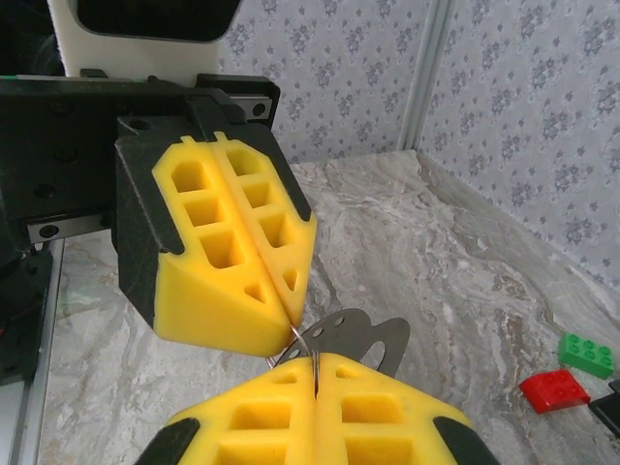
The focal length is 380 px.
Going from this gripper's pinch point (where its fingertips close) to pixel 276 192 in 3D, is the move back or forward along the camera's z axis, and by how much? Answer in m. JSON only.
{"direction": "forward", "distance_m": 0.028}

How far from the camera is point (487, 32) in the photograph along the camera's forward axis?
0.691 m

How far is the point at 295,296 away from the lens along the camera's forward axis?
106 millimetres

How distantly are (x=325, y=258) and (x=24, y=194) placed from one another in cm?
45.2

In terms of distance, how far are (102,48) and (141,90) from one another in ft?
0.073

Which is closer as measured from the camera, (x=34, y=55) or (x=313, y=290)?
(x=34, y=55)

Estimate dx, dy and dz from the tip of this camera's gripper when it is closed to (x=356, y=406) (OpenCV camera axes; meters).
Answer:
(0.008, -0.002, -0.021)

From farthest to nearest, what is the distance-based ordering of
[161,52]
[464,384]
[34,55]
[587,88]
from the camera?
[587,88] → [464,384] → [34,55] → [161,52]

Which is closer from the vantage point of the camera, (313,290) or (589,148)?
(313,290)

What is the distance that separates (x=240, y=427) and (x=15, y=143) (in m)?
0.099

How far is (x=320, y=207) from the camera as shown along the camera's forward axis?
2.157 ft

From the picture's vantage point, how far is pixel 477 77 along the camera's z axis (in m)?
0.731

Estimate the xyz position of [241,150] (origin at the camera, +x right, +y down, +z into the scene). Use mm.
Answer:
(-23, -27, 123)

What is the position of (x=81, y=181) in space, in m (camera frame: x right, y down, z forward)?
(-0.076, -0.017, 0.124)

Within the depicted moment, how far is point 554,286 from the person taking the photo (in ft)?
1.780

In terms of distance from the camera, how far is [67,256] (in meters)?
0.514

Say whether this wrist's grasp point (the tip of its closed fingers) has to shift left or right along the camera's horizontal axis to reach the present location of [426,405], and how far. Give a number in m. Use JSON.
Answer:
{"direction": "right", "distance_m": 0.019}

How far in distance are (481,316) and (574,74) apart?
401 millimetres

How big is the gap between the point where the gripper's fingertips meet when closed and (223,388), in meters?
0.324

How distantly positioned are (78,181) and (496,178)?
29.62 inches

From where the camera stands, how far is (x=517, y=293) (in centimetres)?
52.5

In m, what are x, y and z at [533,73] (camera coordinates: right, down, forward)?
(0.372, -0.268, 0.627)

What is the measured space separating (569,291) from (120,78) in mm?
611

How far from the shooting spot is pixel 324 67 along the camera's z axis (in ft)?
2.445

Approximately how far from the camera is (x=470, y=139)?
77.1 centimetres

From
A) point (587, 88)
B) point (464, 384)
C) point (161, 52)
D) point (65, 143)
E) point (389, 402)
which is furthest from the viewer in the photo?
point (587, 88)

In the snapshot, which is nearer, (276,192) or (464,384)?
(276,192)
